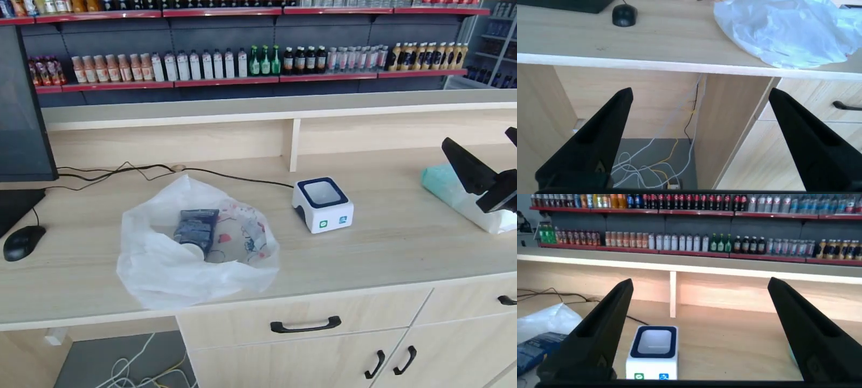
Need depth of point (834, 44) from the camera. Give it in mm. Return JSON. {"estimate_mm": 279}
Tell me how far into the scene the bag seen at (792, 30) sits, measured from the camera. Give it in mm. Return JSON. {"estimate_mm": 302}
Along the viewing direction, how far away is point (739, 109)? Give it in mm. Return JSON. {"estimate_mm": 550}
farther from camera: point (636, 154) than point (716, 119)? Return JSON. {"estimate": true}
